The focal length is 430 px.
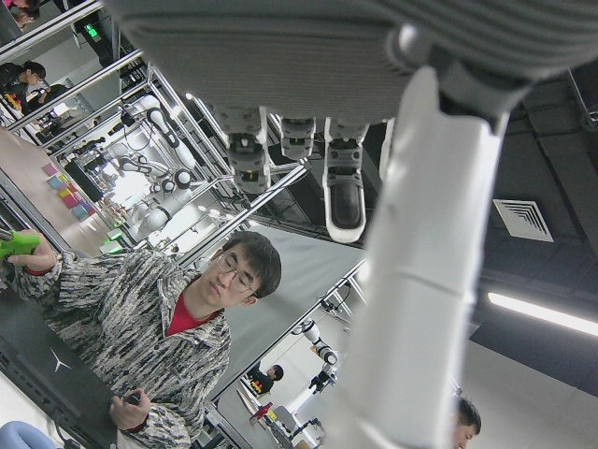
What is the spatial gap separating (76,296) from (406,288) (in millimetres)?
1052

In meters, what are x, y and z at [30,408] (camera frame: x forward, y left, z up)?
(0.751, 0.472, -0.324)

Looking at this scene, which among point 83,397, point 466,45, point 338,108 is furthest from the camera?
point 83,397

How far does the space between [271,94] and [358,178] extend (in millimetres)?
121

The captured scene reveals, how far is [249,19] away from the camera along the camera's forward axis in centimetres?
7.3

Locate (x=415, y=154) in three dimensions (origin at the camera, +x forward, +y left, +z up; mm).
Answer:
(75, -20, 12)

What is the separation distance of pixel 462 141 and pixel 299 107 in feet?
0.13

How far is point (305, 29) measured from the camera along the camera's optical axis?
74 millimetres

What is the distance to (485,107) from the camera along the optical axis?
0.07m

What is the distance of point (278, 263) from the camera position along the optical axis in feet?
3.47

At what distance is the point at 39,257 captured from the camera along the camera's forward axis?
2.902 ft

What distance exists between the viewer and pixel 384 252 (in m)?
0.07

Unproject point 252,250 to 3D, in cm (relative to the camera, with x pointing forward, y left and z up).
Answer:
(103.0, 11.4, -6.6)

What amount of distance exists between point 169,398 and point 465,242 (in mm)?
1081

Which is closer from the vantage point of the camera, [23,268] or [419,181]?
[419,181]

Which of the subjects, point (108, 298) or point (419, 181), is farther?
point (108, 298)

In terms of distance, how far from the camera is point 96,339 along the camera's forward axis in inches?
38.75

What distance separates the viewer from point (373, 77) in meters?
0.09

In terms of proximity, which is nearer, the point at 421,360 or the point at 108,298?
the point at 421,360

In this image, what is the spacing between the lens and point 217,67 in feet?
0.29

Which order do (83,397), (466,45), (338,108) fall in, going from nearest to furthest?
(466,45)
(338,108)
(83,397)

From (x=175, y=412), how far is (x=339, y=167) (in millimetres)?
975

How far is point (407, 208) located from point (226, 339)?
3.551ft
